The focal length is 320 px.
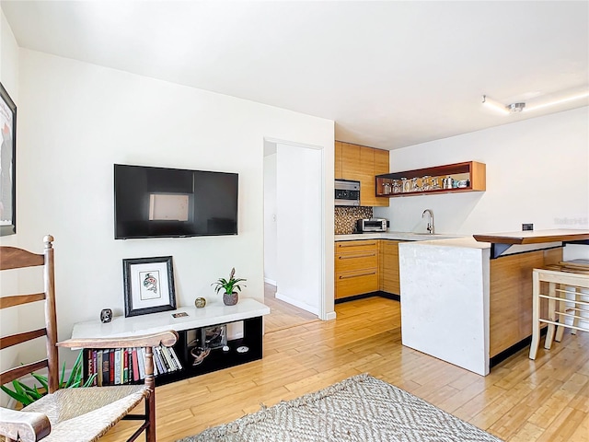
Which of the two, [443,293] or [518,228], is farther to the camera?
[518,228]

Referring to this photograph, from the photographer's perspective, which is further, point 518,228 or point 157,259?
point 518,228

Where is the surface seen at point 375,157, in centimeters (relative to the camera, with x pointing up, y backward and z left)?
(107, -529, -136)

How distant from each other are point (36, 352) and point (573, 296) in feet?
15.8

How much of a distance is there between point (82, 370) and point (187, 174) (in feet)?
5.16

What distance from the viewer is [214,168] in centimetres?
295

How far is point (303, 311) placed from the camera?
4117mm

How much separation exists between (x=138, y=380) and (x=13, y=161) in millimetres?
1666

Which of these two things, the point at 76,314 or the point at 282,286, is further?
the point at 282,286

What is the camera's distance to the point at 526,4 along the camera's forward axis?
1732 millimetres

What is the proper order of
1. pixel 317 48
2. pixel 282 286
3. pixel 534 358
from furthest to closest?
pixel 282 286 → pixel 534 358 → pixel 317 48

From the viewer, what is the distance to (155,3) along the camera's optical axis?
1.73 metres

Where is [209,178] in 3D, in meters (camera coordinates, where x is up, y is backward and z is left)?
(0.38, -2.81, 0.75)

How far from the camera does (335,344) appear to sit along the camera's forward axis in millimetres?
3021

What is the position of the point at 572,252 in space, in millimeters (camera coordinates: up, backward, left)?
(-347, -3467, -3045)

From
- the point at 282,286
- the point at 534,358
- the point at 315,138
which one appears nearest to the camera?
the point at 534,358

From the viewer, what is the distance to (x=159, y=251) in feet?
8.86

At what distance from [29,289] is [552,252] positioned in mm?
4709

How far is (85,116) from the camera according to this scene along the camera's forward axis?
2.40 m

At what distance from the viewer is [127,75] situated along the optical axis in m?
2.55

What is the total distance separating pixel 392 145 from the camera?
5.14 metres

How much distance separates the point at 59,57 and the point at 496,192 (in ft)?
15.7

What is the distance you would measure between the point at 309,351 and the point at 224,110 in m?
2.37
